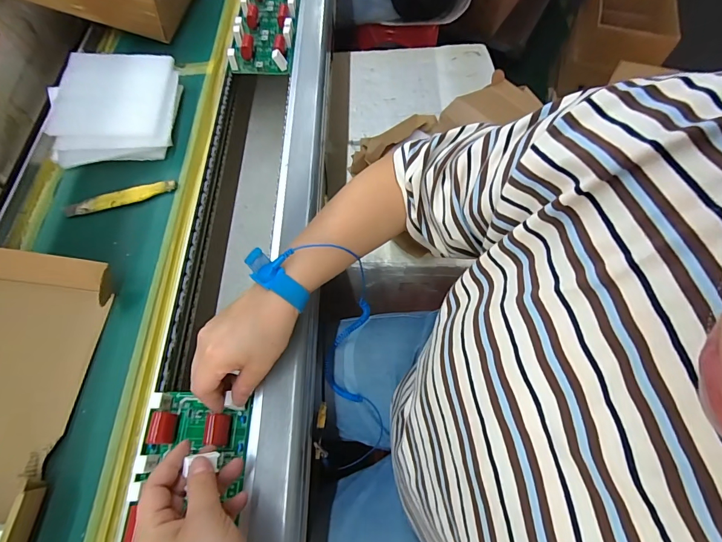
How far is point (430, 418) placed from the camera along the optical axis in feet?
0.953

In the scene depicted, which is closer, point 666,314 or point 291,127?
point 666,314

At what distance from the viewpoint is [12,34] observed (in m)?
0.583

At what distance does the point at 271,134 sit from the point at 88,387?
0.468 m

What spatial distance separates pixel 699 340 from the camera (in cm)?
16.2

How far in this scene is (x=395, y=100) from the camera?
840 millimetres

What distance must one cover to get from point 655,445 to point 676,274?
0.256ft

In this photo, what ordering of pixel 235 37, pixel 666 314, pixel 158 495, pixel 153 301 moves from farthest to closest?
pixel 235 37 → pixel 153 301 → pixel 158 495 → pixel 666 314

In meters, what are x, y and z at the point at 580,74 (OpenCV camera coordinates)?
(0.753, -0.676, 1.301)

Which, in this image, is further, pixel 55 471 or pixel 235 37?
pixel 235 37

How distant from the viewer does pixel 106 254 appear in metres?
0.430

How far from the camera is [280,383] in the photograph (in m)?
0.368

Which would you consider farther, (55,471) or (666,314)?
(55,471)

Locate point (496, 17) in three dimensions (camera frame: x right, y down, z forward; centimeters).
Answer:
(50.4, -94.5, 141.1)

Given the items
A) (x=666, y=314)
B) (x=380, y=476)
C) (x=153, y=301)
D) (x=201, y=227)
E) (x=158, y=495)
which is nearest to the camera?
(x=666, y=314)

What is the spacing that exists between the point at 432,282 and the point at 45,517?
0.602 metres

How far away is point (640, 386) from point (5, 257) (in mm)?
525

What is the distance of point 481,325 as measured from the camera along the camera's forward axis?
0.261m

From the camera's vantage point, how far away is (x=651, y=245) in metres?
0.187

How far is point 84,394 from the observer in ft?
1.203

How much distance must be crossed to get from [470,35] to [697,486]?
1.626 metres

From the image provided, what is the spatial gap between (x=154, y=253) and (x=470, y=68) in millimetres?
803

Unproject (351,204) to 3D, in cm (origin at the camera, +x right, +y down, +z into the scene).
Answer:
(-1.0, -6.5, 36.7)
